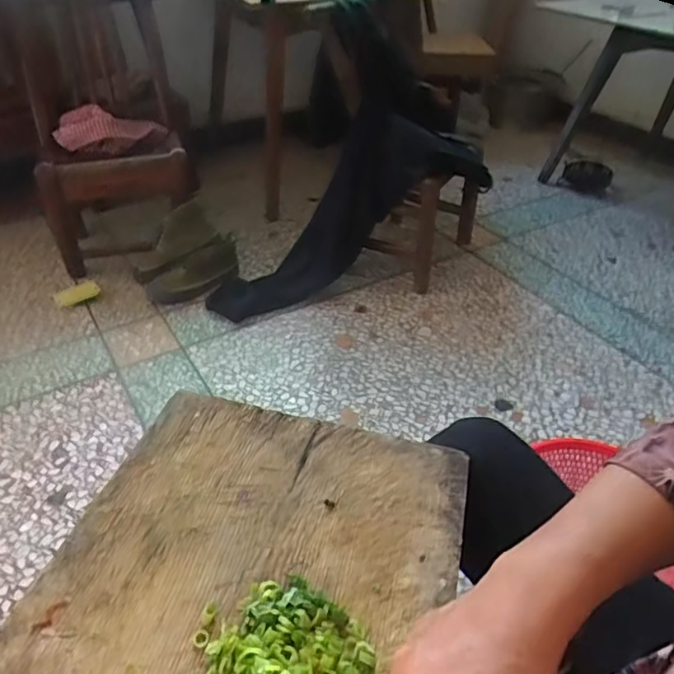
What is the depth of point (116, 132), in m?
1.322
